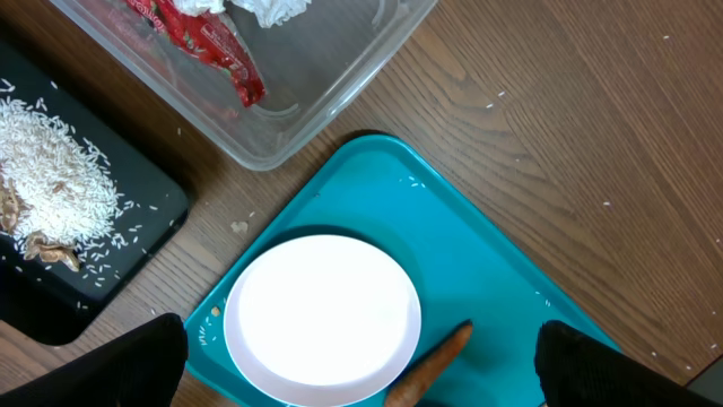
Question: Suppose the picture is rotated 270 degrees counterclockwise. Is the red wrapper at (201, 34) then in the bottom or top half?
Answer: top

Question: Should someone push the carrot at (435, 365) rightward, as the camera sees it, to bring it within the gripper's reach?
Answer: no

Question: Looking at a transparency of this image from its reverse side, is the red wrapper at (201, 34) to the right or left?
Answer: right

